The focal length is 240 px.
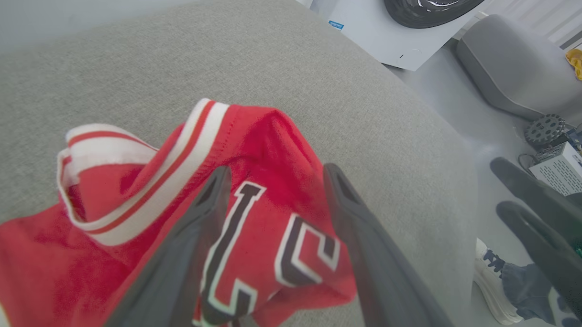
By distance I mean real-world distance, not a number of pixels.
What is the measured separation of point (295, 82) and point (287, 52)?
0.061 m

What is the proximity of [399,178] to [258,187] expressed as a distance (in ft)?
0.711

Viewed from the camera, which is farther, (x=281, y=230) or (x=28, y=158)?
(x=28, y=158)

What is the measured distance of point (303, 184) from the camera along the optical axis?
11.5 centimetres

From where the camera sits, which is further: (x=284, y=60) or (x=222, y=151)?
(x=284, y=60)

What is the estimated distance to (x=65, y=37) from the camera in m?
0.208

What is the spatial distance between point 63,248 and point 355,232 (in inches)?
5.84

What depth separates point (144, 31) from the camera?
0.243 metres

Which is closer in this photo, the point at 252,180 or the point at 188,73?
the point at 252,180

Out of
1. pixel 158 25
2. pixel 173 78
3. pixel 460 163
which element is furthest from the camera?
pixel 460 163

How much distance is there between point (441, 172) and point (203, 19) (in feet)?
1.236

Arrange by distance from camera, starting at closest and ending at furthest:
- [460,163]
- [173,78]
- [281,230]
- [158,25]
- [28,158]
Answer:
[281,230]
[28,158]
[173,78]
[158,25]
[460,163]

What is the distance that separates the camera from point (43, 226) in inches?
4.77

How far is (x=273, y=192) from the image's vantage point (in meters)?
0.115

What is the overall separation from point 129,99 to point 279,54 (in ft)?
0.616

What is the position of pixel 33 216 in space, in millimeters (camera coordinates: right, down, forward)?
(-146, 30, 124)

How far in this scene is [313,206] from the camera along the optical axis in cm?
11.2

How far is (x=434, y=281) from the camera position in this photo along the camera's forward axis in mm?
231

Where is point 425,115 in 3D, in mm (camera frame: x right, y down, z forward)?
(219, -78, 378)

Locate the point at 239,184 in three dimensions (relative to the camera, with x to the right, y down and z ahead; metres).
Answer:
(-0.026, 0.010, 0.117)

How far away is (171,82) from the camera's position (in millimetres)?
214

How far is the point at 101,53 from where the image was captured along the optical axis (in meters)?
0.208

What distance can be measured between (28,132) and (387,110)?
0.380 meters
